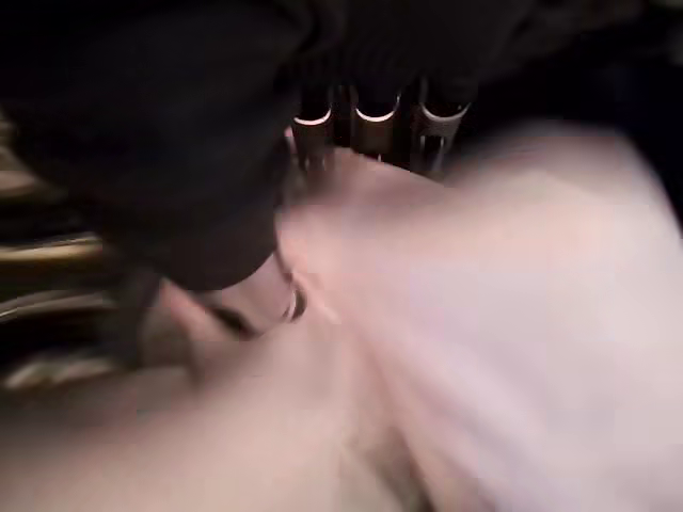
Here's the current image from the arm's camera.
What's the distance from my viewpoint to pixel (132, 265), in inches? Looks like 5.2 in.
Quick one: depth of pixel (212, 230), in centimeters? About 7.0 cm.
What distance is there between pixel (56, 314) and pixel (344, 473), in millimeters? Looks like 131 mm.
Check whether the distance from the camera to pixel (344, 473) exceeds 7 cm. Yes.
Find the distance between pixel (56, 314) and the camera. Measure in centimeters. It's 14.0 cm away.
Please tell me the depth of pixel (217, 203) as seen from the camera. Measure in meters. I'd say 0.064 m.
